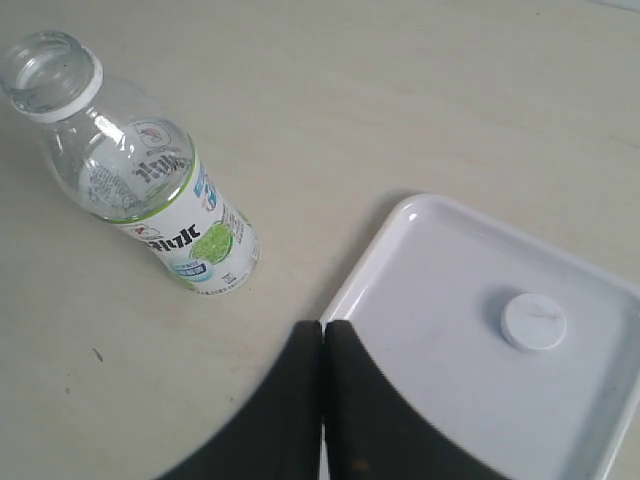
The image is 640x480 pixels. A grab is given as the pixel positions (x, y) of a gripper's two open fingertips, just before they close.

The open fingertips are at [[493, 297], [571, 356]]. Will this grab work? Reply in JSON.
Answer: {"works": true}

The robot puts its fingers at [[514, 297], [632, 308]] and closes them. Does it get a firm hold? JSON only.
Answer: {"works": false, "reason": "finger_hits_object"}

